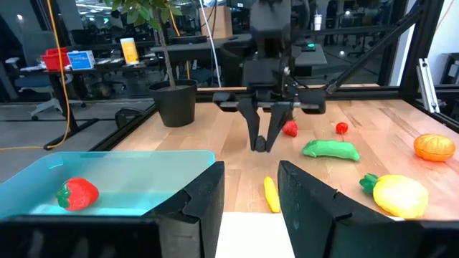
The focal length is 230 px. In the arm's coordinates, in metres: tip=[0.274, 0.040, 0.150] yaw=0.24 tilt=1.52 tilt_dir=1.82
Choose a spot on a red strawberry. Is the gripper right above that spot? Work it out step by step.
Red strawberry: pixel (77, 196)
Going straight down, the gripper lands: below the picture
Gap right in the picture ~ -0.228 m
Gap up in the picture ~ 0.156 m
Picture right, in the arm's axes = (cos(yaw), sin(yaw)) = (cos(0.24), sin(0.24)) = (0.971, 0.238)
Picture up, in the arm's axes = (-sin(yaw), cos(yaw)) = (-0.238, 0.971)
Move = gap right * picture right + gap up * picture up = -0.228 * (0.971, 0.238) + 0.156 * (-0.238, 0.971) = (-0.259, 0.097) m
Target = tip + move = (0.274, 0.040) + (-0.259, 0.097) = (0.015, 0.137) m
Distance to move = sqrt((-0.259)**2 + 0.097**2) = 0.277 m
Lined up (within 0.02 m)? 0.277 >= 0.02, so no
